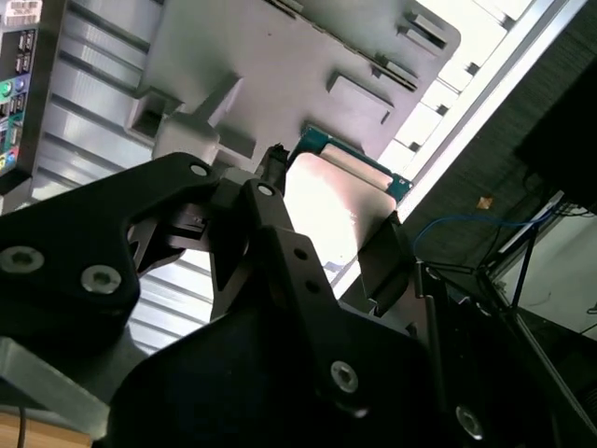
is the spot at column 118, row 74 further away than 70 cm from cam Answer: No
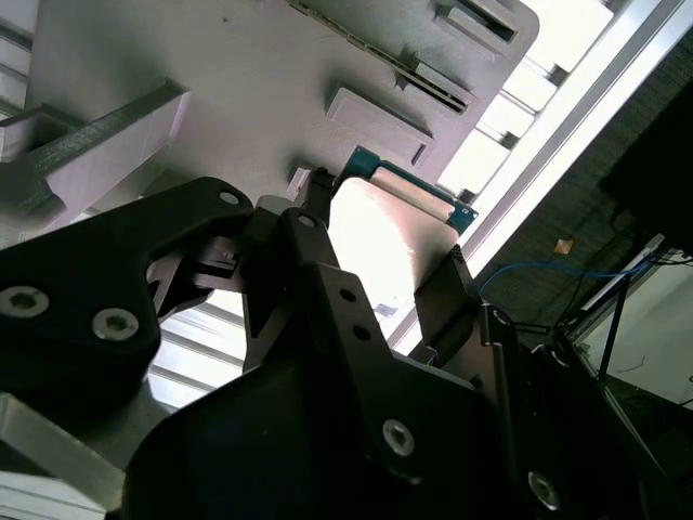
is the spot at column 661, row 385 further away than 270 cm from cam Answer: No
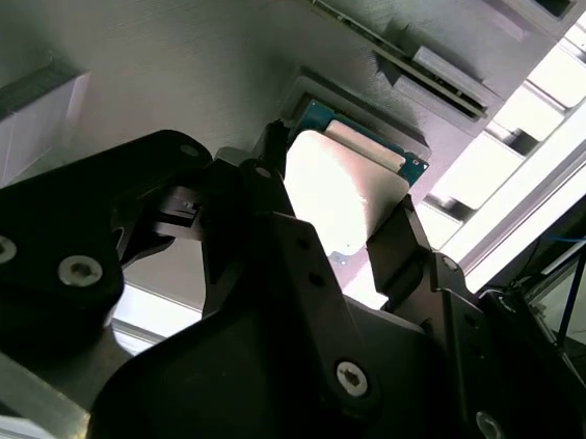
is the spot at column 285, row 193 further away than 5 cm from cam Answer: Yes
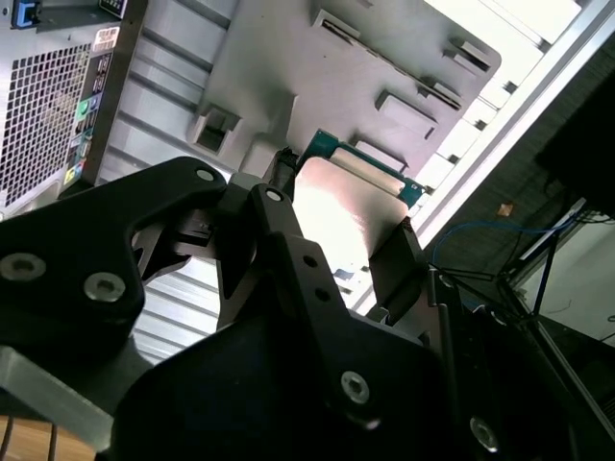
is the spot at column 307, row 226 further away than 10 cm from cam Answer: Yes
